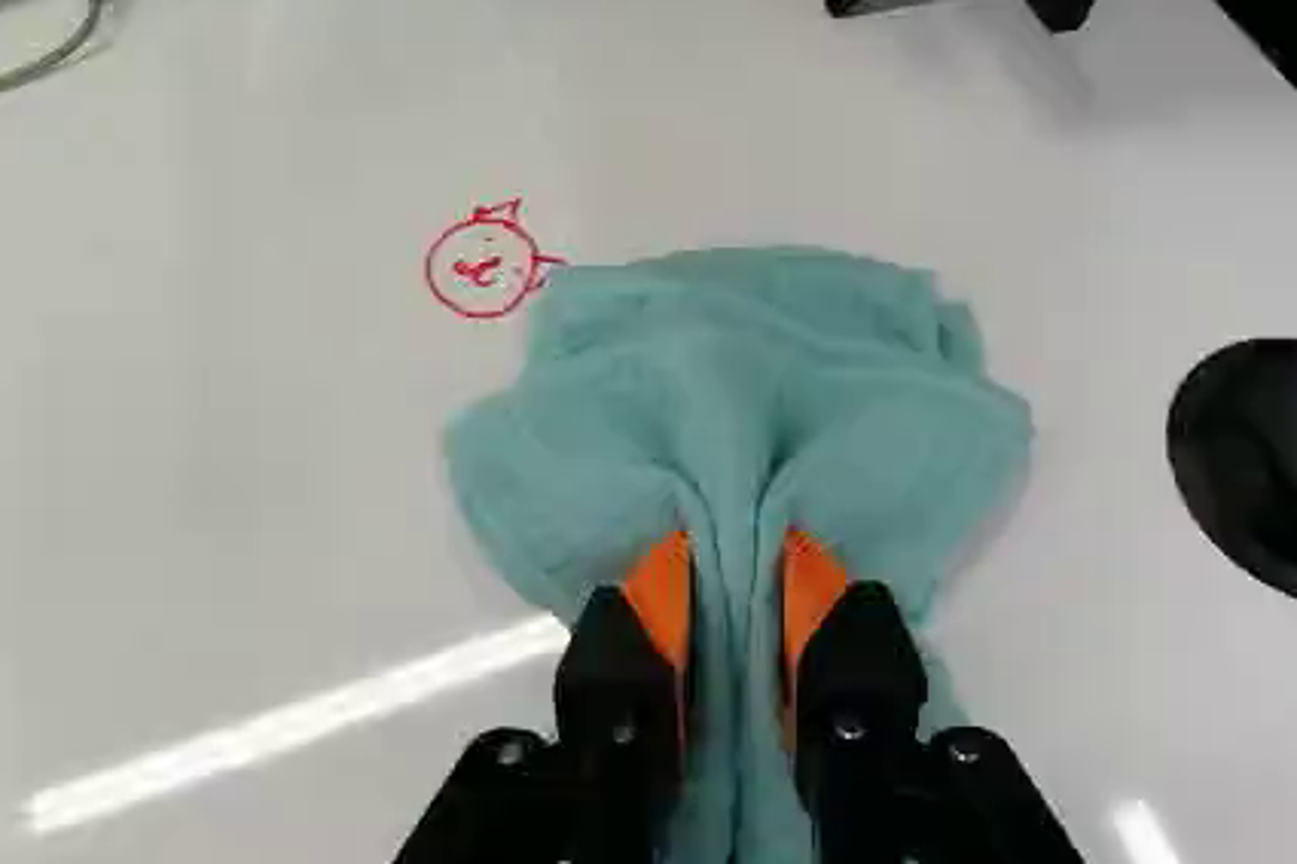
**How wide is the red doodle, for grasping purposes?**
Around 1.6 in.

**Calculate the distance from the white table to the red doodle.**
Around 5.0 in.

